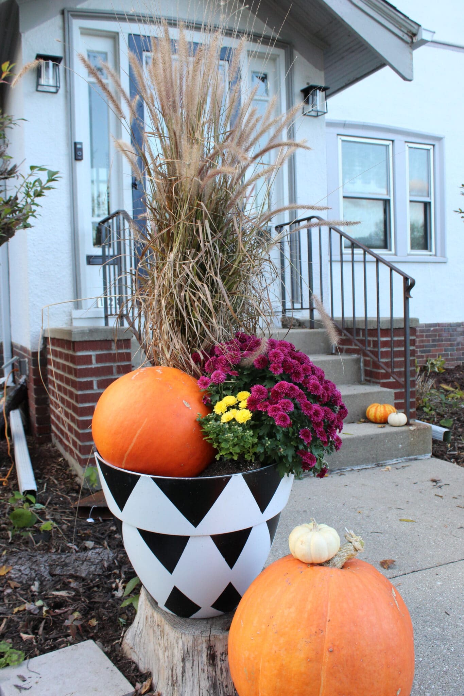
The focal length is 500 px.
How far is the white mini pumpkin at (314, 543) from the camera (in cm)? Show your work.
Edges: (288, 541), (340, 541)
Actual size ≈ 11.9 cm
Size in pixels = 340 - 288 = 52 px
Depth = focal length · actual size / size in pixels = 500 · 11.9 / 52 = 114.4 cm
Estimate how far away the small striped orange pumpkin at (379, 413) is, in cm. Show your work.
Edges: (366, 410), (396, 412)
Actual size ≈ 20.3 cm
Size in pixels = √((396 - 366)² + (412 - 410)²) = 30 px
Depth = focal length · actual size / size in pixels = 500 · 20.3 / 30 = 338.3 cm
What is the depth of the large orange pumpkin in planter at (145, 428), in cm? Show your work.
Edges: (93, 412), (208, 412)
Actual size ≈ 30.4 cm
Size in pixels = 208 - 93 = 115 px
Depth = focal length · actual size / size in pixels = 500 · 30.4 / 115 = 132.2 cm
